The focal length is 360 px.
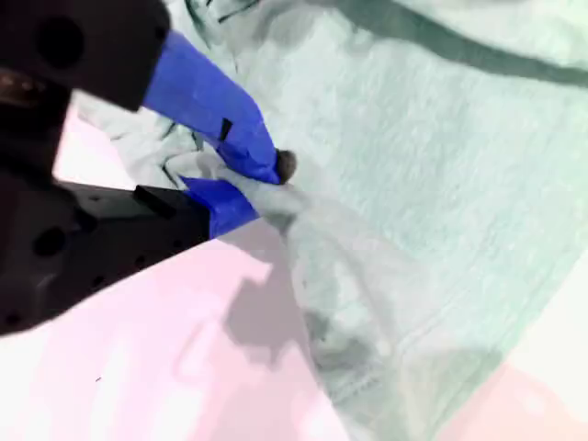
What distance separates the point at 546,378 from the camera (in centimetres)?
8.8

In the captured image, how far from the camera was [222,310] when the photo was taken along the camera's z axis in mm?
147

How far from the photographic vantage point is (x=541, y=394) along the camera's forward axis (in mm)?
88

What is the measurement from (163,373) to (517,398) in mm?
135

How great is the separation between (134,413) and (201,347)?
0.051m

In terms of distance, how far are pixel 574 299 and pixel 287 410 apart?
97 mm

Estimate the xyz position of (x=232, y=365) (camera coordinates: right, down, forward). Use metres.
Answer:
(-0.025, 0.056, 0.144)

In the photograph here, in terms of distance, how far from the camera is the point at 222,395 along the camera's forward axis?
14.6cm

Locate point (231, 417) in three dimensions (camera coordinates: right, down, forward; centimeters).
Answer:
(-2.6, 7.7, 14.3)

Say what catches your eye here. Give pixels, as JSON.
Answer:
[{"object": "t-shirt", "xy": [442, 165]}]

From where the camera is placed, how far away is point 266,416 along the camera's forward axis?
0.135 metres

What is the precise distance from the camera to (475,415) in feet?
0.317

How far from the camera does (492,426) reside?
0.308 feet

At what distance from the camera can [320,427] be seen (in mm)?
122
